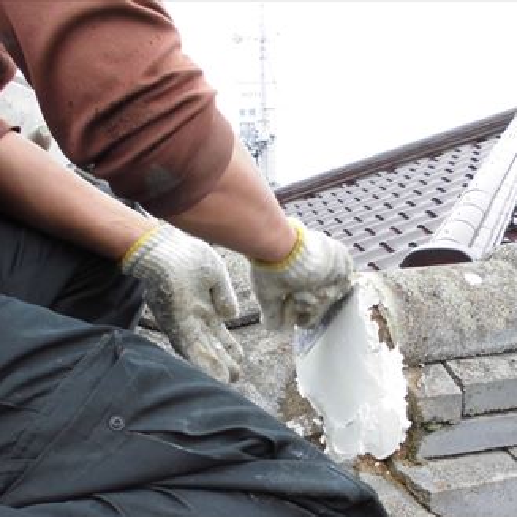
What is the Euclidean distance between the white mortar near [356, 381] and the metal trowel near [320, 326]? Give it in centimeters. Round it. The Euclidean distance from the white mortar near [356, 381] to the metal trowel near [320, 326] measures 8 centimeters.
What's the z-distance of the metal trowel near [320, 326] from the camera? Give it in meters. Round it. In this image, the depth of the metal trowel near [320, 326] is roughly 1.09 meters.
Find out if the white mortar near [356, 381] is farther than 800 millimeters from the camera Yes.
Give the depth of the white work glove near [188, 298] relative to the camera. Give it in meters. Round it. The depth of the white work glove near [188, 298] is 1.03 meters.
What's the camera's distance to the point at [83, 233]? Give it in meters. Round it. From the lens, the point at [83, 233] is about 1.02 meters away.
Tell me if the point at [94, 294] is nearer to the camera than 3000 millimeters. Yes.
